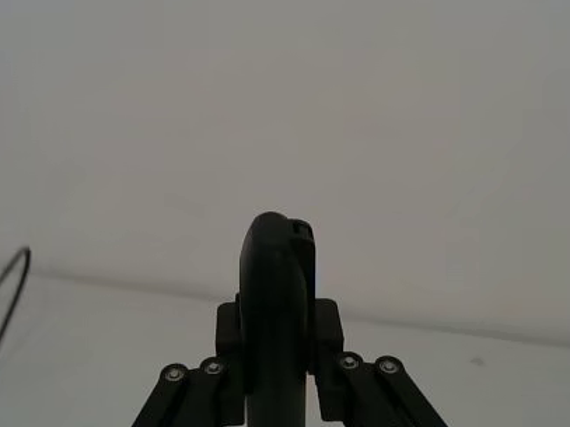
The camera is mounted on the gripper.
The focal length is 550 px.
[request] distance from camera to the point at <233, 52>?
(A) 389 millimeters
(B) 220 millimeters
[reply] A
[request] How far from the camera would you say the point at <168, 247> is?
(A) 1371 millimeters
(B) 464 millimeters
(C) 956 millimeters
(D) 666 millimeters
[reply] B
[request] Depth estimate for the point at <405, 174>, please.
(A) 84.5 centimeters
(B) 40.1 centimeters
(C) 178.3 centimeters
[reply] B
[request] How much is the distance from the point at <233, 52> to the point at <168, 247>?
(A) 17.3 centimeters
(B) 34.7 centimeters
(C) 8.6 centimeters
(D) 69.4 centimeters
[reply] A
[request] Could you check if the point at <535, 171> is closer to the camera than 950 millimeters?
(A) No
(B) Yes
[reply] B
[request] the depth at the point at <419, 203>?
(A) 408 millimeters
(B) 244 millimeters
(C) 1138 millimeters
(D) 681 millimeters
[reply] A
